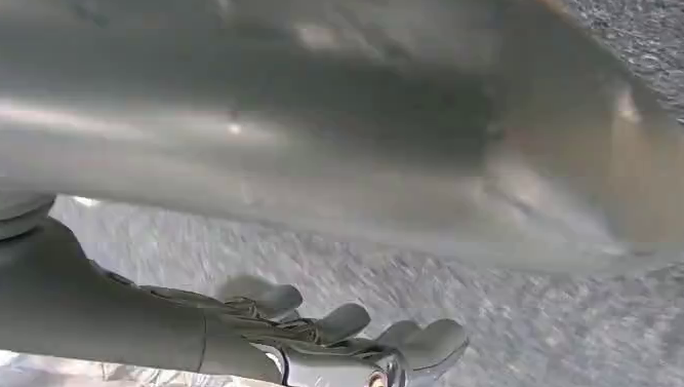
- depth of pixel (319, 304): 0.872 m
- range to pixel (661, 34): 0.520 m
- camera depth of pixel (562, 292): 0.641 m
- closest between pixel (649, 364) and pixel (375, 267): pixel (649, 364)
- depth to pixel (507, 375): 0.716 m
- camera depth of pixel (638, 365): 0.615 m
